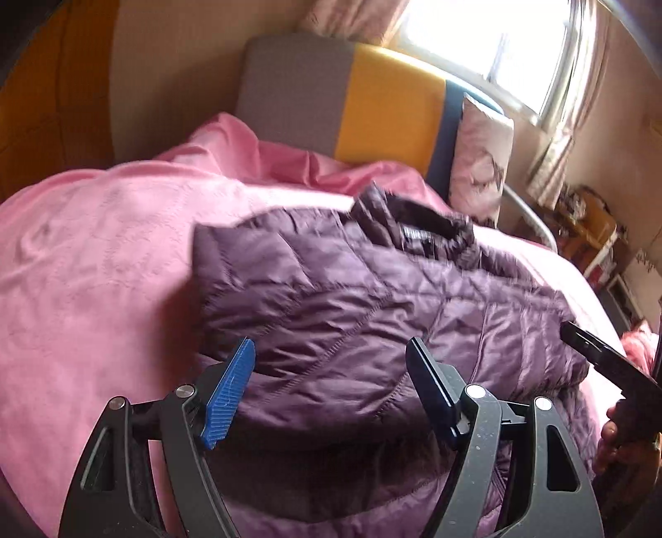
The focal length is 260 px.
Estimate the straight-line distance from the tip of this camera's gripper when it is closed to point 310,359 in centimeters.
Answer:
2.2

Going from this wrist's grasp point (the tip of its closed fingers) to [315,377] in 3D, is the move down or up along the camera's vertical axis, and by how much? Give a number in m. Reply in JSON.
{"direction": "down", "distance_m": 0.023}

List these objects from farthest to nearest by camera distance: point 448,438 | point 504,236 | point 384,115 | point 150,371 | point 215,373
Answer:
point 384,115 → point 504,236 → point 150,371 → point 215,373 → point 448,438

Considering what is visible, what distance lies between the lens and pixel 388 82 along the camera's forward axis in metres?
0.70

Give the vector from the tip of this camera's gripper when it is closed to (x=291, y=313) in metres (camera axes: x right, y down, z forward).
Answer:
(-0.025, -0.010, 0.033)

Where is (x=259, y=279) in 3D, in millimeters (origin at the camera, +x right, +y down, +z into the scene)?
(-51, 3, 176)

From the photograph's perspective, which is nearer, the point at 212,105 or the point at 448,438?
the point at 448,438

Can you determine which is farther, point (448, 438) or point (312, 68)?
point (312, 68)

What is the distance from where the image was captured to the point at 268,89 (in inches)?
26.45

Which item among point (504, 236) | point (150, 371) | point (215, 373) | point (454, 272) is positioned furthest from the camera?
point (504, 236)

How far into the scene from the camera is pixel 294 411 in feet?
0.40

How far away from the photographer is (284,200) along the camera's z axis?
1.104 feet

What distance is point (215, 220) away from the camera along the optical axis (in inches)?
10.88

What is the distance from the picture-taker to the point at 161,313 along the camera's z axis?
0.18 metres

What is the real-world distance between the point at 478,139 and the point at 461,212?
30.7 cm

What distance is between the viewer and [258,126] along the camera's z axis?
2.420 feet

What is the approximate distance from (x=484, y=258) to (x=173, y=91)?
51.63 inches

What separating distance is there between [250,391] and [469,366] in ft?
0.49

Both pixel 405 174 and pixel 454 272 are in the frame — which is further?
pixel 405 174

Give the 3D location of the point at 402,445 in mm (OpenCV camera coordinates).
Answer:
(47, 110, 133)

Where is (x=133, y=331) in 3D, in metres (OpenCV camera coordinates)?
(-0.166, 0.047, 0.163)

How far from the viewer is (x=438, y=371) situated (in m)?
0.08

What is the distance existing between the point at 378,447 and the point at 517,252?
0.47 m

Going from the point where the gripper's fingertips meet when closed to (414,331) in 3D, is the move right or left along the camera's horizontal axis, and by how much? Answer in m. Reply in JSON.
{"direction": "right", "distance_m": 0.059}

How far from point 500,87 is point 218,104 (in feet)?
4.85

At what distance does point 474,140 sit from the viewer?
0.75 metres

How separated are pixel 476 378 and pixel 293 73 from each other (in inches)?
36.84
